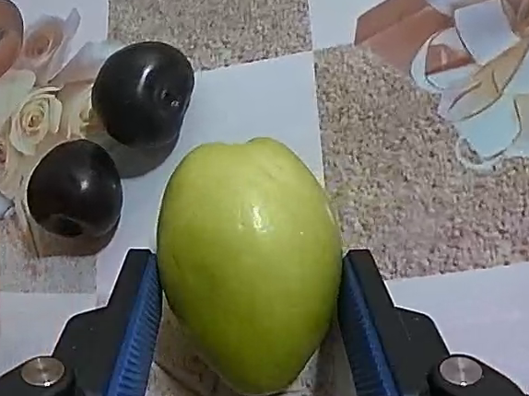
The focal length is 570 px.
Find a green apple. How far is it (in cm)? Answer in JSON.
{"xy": [248, 229], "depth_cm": 10.3}
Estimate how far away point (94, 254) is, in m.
0.15
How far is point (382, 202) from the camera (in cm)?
12.9
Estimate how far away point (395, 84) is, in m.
0.14
